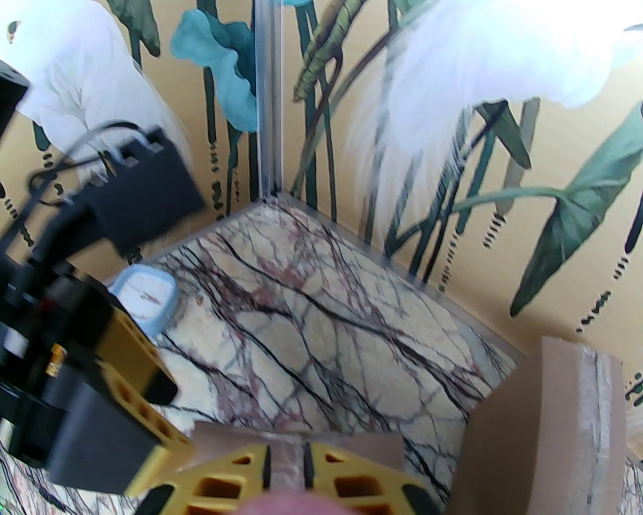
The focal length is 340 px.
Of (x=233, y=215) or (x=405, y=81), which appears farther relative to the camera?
(x=233, y=215)

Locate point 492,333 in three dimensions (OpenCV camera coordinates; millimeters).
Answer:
(302, 107, 422)

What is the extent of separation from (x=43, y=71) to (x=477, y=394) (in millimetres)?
714

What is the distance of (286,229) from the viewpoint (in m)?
0.583

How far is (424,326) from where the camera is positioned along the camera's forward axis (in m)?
0.436

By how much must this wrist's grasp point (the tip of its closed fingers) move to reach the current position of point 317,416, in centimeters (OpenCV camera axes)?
(3.0, 12.5, 25.8)

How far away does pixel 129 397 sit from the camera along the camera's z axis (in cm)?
10.8

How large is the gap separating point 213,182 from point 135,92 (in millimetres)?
245

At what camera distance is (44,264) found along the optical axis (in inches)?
4.41

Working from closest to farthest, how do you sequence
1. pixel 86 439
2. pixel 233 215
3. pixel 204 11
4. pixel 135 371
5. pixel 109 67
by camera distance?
pixel 86 439 → pixel 135 371 → pixel 109 67 → pixel 204 11 → pixel 233 215

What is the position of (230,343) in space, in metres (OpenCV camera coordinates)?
(-0.074, 0.105, 0.418)

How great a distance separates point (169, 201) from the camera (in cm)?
12.1

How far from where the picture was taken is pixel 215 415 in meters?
0.346

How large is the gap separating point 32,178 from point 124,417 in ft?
1.494

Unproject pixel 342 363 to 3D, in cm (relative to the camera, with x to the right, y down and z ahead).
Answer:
(6.5, 12.5, 39.8)

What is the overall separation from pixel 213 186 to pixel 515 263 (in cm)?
53.4

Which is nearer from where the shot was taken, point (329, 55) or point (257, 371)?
point (257, 371)

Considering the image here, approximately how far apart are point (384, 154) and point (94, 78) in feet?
1.445

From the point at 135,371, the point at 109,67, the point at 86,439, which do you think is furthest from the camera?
the point at 109,67

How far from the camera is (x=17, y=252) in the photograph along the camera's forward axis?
0.398m

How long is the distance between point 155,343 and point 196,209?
0.343m

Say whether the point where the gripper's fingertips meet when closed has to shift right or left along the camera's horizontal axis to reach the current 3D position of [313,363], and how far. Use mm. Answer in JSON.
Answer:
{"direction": "right", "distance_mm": 27}

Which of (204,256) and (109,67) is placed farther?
(204,256)

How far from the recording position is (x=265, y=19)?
459mm

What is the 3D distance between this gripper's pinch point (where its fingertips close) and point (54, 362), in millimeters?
98

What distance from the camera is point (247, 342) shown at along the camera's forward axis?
419mm

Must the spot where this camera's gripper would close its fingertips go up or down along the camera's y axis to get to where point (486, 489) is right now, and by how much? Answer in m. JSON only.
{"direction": "down", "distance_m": 0.149}
